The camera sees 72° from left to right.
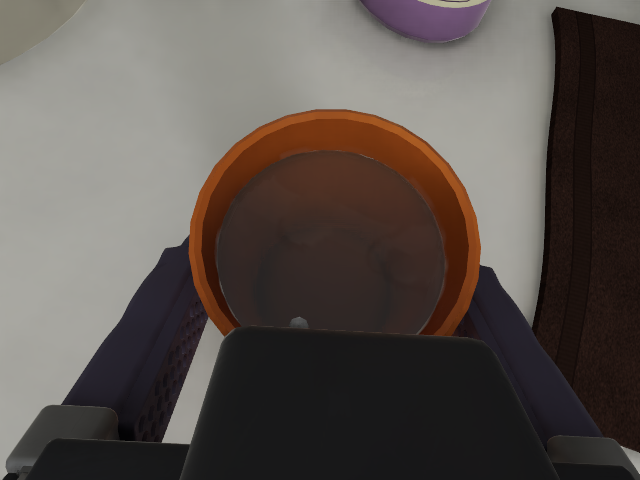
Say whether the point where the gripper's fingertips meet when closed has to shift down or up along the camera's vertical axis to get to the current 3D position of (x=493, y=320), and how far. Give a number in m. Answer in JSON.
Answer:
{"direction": "down", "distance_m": 0.024}

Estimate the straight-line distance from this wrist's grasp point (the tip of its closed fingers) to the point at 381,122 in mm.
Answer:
59

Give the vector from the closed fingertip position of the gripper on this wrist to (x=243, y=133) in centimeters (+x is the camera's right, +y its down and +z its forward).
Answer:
(-4.4, -5.3, 7.2)

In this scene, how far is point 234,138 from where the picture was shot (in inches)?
9.42

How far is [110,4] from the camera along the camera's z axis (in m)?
0.262

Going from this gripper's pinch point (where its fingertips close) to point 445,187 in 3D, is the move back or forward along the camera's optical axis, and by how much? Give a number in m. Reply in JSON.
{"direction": "back", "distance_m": 0.051}

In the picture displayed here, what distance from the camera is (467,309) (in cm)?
10.5

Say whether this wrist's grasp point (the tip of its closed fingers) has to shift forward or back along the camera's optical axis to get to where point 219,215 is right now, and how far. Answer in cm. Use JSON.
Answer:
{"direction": "back", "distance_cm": 4.8}

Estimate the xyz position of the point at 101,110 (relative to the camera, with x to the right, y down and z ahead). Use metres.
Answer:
(-0.119, -0.070, 0.241)

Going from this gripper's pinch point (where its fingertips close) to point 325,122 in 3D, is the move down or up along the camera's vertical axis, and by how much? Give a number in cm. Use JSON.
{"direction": "up", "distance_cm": 2.7}

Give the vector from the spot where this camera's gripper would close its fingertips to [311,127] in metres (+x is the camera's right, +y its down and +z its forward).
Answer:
(-0.005, -0.026, -0.047)

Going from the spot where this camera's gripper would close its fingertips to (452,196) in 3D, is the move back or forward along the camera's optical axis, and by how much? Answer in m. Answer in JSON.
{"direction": "back", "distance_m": 0.053}

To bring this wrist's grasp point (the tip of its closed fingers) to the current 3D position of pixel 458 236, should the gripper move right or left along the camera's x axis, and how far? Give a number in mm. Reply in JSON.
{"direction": "right", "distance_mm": 34}

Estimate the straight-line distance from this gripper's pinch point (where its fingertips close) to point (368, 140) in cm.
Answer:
5.0

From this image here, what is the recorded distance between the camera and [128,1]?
0.864ft

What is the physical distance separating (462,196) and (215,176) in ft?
0.206

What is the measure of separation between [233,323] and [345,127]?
0.061m

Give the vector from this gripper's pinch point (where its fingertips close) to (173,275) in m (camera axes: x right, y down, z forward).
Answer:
(-0.041, 0.014, -0.053)

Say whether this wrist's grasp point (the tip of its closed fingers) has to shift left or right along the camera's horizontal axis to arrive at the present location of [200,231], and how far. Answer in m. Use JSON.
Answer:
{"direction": "left", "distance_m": 0.032}

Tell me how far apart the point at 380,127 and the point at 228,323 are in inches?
2.53
